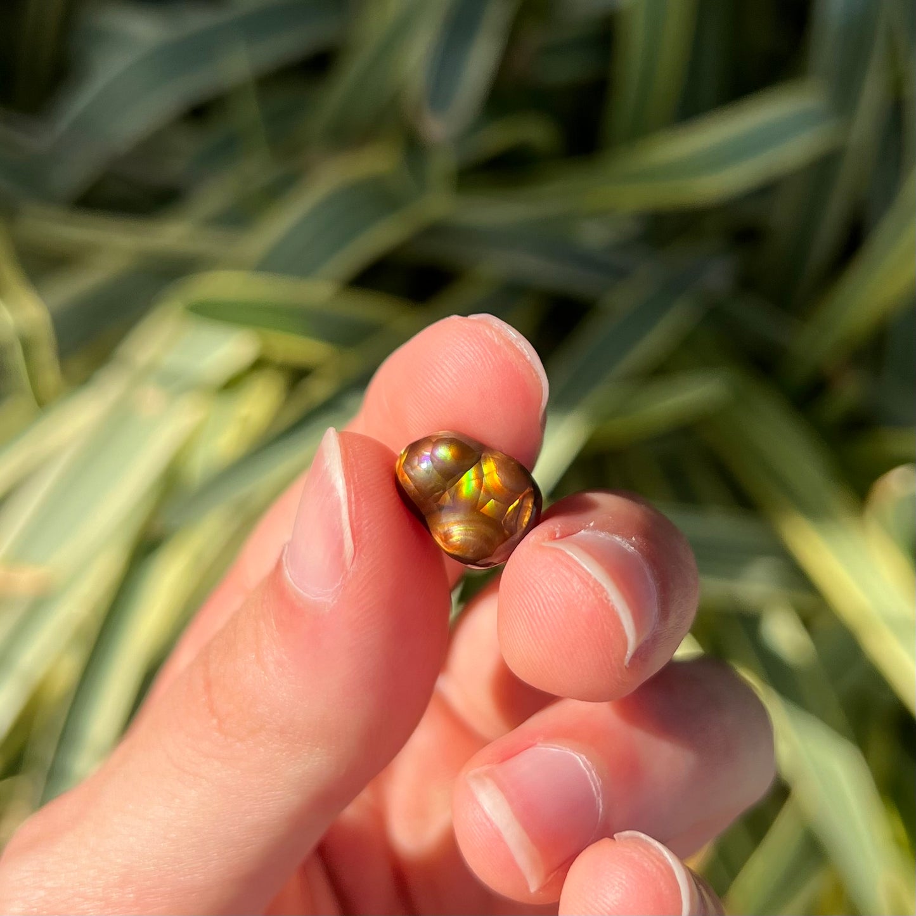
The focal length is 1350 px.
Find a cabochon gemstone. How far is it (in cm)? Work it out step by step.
Pixel: (468, 496)
Opposite edges: (407, 447), (523, 537)
Apparent size = √((523 - 407)² + (537 - 447)²) = 147 px
Physical size ≈ 1.1 cm
Distance = focal length · physical size / apparent size = 1350 · 1.1 / 147 = 10.1 cm
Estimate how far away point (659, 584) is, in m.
0.110
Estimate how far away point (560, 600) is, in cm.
10.5
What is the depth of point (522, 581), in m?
0.106
